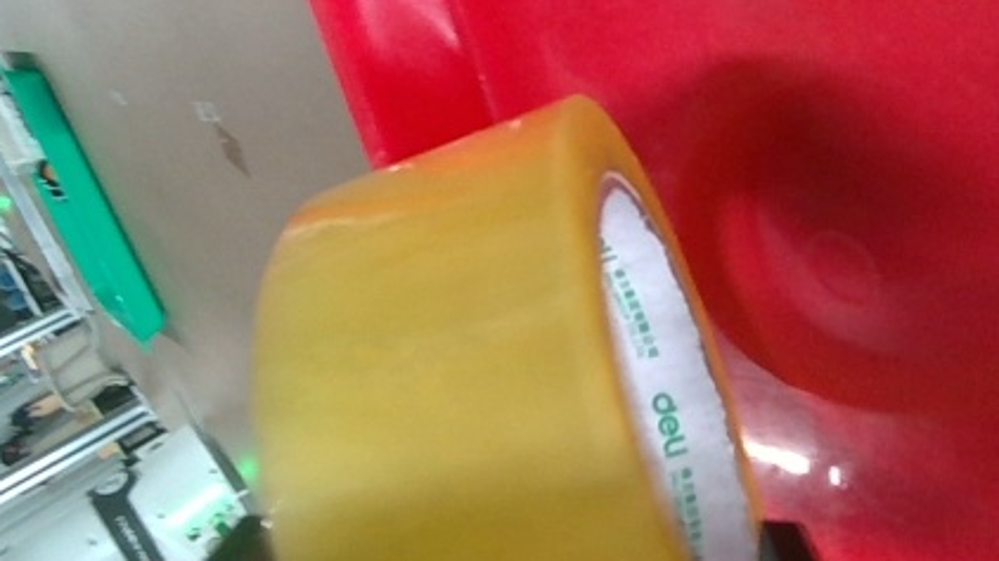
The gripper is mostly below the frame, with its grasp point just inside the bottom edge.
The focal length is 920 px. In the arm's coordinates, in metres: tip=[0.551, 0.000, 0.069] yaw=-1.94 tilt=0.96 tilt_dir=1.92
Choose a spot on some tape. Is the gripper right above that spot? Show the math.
Tape: at (467, 455)
Going straight down, the gripper lands at: (678, 426)
Offset right in the image ≈ 0.010 m, after correcting for the viewing angle (in raw pixels, the point is left of the landing spot)
Offset up in the image ≈ 0.052 m, after correcting for the viewing angle (in raw pixels, the point is below the landing spot)
Image right, in the arm's axes = (cos(yaw), sin(yaw)) = (cos(-1.94), sin(-1.94)) = (-0.361, -0.933)
Image up, in the arm's axes = (-sin(yaw), cos(yaw)) = (0.933, -0.361)
Move = offset right × image right + offset up × image up = 0.010 × (-0.361, -0.933) + 0.052 × (0.933, -0.361) = (0.045, -0.028) m
Target = tip + move = (0.551, 0.000) + (0.045, -0.028) = (0.596, -0.028) m
Length of the move = √(0.045² + (-0.028)²) = 0.053 m
Lined up (within 0.02 m)? 0.053 ≥ 0.02, so no
